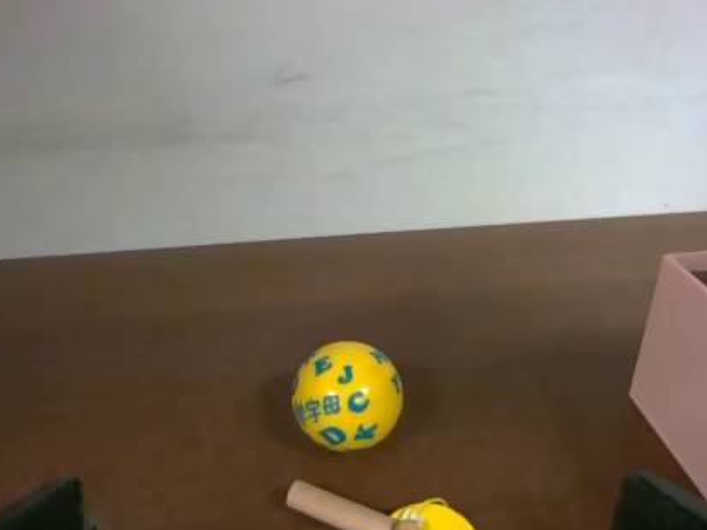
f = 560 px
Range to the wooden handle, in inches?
10.8
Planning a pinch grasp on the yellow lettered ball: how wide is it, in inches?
2.4
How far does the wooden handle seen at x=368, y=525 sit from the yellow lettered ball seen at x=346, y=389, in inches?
2.8
